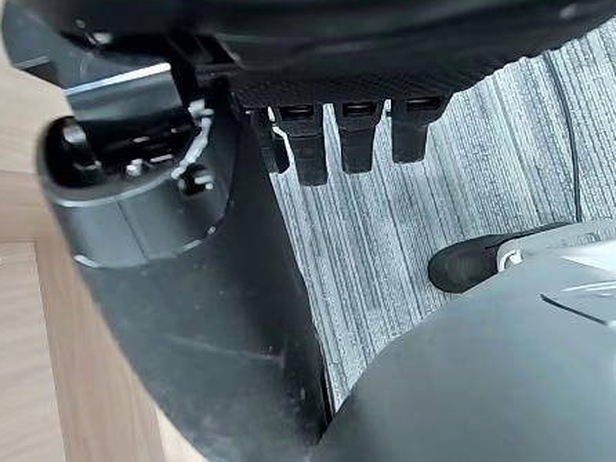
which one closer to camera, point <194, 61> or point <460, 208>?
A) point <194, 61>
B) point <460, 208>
A
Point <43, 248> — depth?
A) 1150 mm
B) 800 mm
B
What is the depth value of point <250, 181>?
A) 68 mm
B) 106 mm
A
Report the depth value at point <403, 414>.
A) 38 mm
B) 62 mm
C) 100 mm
C
